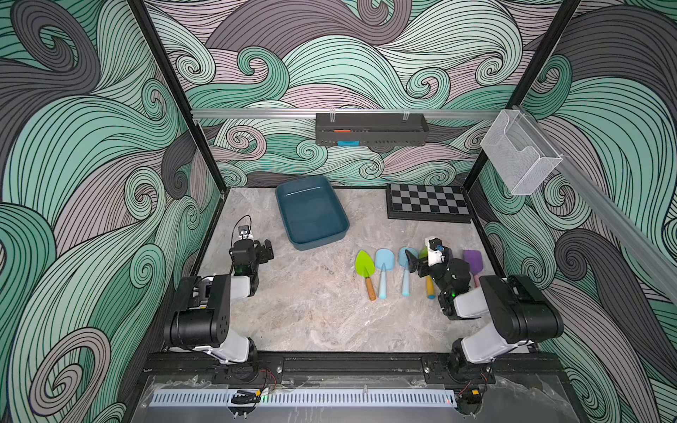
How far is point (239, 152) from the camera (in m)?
1.13
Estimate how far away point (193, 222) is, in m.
1.03
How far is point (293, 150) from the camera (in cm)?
112.6
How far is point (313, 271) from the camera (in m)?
0.96
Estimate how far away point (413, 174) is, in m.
1.23
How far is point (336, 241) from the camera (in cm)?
103.5
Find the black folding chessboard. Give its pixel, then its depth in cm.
(423, 202), 112.5 cm
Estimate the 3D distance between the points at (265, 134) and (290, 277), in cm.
58.6
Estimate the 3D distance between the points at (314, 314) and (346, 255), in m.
0.25
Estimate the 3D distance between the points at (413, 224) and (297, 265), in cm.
51.7
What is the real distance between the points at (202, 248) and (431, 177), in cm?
108.8
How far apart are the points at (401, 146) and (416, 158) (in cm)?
10.4
